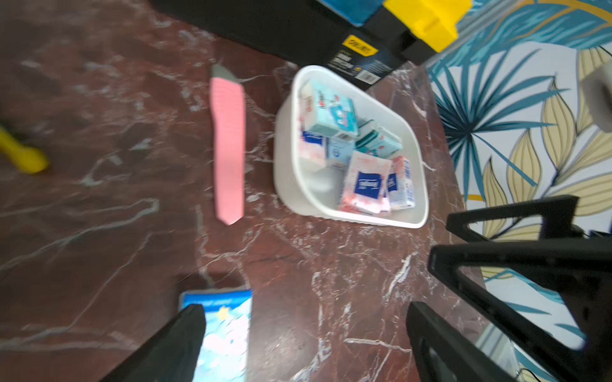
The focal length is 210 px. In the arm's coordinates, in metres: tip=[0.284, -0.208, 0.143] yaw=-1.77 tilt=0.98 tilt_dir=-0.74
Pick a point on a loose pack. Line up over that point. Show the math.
Loose pack: pixel (224, 334)
Spot straight below the gripper: (227, 291)
Error right in the image ≈ 0.001 m
Error up in the image ≈ -0.028 m
Image right, in the arm's axes = (cos(yaw), sin(yaw)) = (cos(-1.77), sin(-1.77)) = (-0.198, -0.980)
Image up, in the arm's axes = (-sin(yaw), cos(yaw)) = (0.980, -0.198)
Move = error right × image right + error up × image up = 0.001 × (-0.198, -0.980) + (-0.028) × (0.980, -0.198) = (-0.028, 0.005) m
New position = tip + move = (0.284, -0.208) + (-0.028, 0.005) = (0.256, -0.203) m
Length of the move = √((-0.028)² + 0.005²) = 0.028 m
Lined up to begin with (within 0.02 m)? 0.028 ≥ 0.02, so no
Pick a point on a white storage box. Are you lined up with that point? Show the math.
White storage box: pixel (285, 132)
Spot straight below the gripper: (227, 291)
Error right in the image ≈ 0.033 m
Error up in the image ≈ 0.138 m
Image right, in the arm's axes = (cos(yaw), sin(yaw)) = (cos(-1.77), sin(-1.77)) = (-0.198, -0.980)
Image up, in the arm's axes = (-sin(yaw), cos(yaw)) = (0.980, -0.198)
Move = error right × image right + error up × image up = 0.033 × (-0.198, -0.980) + 0.138 × (0.980, -0.198) = (0.129, -0.060) m
New position = tip + move = (0.284, -0.208) + (0.129, -0.060) = (0.413, -0.268) m
Length of the move = √(0.129² + (-0.060)²) = 0.142 m
Lined up (within 0.02 m)? 0.142 ≥ 0.02, so no
